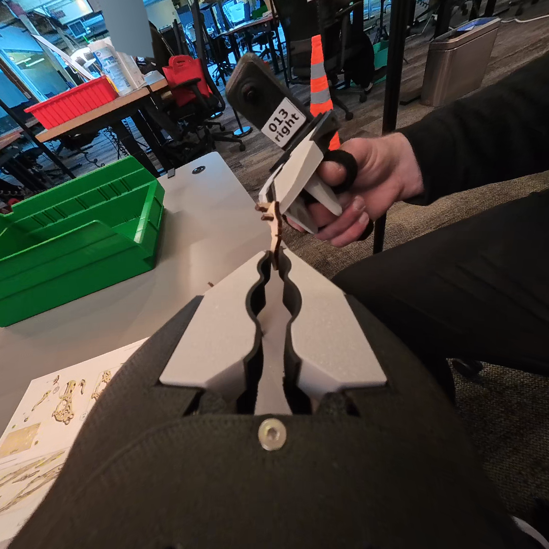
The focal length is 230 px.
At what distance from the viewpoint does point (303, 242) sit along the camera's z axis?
1.28 metres

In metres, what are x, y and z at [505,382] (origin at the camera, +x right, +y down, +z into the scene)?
(0.676, 0.314, 0.672)

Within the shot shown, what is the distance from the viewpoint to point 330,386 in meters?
0.06

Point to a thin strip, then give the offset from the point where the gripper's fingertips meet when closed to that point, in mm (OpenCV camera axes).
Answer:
[274, 234], offset (0, -8, -14)

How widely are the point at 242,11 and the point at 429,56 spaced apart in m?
4.78

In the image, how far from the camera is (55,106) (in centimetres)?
120.6

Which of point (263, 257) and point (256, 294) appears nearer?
point (256, 294)

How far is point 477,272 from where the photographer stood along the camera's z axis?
0.916 ft

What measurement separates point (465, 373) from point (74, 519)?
3.129ft

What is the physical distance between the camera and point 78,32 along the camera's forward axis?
473.3 cm

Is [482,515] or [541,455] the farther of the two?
[541,455]

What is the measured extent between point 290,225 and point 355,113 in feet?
8.40

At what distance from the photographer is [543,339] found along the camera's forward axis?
0.819 feet

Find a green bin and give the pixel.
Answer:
[74, 226]

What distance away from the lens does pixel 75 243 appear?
282 mm

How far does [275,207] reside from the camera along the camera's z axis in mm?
136

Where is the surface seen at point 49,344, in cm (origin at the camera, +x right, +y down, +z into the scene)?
(-30.3, 9.5, 31.0)

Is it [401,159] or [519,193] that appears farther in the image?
[519,193]

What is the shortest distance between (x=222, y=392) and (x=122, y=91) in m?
1.79
